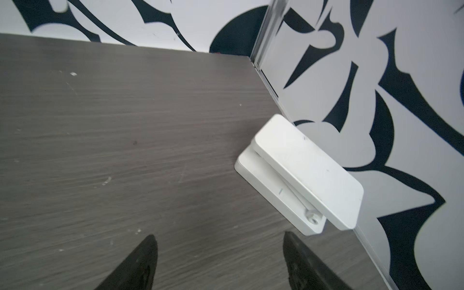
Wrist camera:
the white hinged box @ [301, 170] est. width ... 9.7 centimetres
